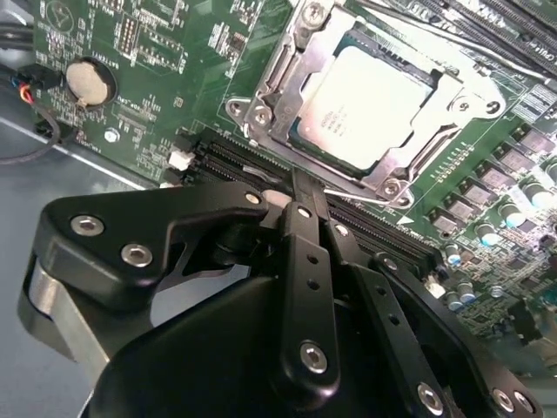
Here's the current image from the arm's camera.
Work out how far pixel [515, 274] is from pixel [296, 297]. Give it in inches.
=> around 6.8 inches
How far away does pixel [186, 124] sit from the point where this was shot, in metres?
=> around 0.171 metres
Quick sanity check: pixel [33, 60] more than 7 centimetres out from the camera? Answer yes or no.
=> yes
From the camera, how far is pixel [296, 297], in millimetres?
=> around 78 millimetres
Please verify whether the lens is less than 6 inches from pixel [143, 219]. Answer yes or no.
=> yes
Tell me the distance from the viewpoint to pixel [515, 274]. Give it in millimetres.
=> around 191 millimetres
